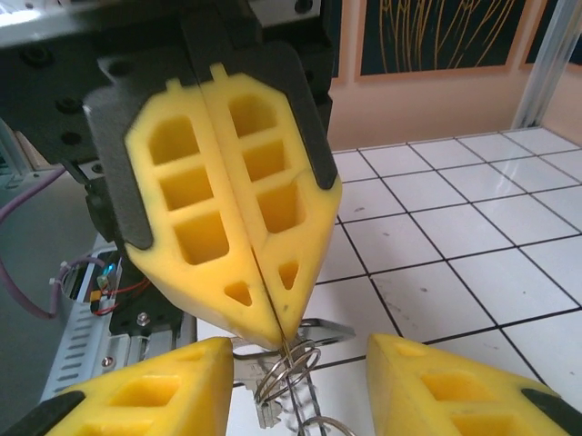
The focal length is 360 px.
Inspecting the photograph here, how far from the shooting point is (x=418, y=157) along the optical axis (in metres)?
0.64

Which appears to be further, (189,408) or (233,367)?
(233,367)

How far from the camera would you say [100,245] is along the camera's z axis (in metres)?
0.47

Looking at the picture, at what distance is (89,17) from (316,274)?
8.2 cm

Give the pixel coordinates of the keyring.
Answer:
[289, 372]

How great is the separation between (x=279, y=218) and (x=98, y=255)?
444 millimetres

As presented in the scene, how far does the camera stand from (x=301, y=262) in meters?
0.08

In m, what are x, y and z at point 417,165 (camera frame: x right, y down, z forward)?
(0.219, -0.097, 0.619)

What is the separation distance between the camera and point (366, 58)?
2.143 ft

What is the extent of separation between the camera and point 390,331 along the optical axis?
1.179 ft

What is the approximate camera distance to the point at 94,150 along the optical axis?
11.7cm

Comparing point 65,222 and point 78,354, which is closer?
point 78,354

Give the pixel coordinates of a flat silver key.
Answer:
[325, 333]

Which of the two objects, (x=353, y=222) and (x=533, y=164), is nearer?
(x=353, y=222)

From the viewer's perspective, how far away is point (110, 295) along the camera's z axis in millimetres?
393

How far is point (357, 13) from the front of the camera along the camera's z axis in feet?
1.99

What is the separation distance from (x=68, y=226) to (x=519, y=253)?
23.78 inches

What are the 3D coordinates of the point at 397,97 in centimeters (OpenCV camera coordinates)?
(21.2, -24.6, 70.7)

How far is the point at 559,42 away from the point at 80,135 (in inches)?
34.77
